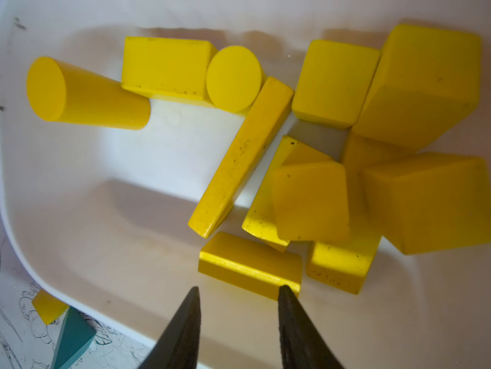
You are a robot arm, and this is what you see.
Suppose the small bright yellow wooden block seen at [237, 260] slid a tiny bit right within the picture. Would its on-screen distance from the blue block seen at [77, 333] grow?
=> Yes.
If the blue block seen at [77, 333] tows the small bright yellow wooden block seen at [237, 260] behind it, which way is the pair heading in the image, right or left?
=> Left.
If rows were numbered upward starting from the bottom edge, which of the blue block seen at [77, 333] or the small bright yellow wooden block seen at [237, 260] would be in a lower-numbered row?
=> The blue block.
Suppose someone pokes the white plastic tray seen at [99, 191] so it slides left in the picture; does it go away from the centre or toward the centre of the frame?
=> Away from the centre.
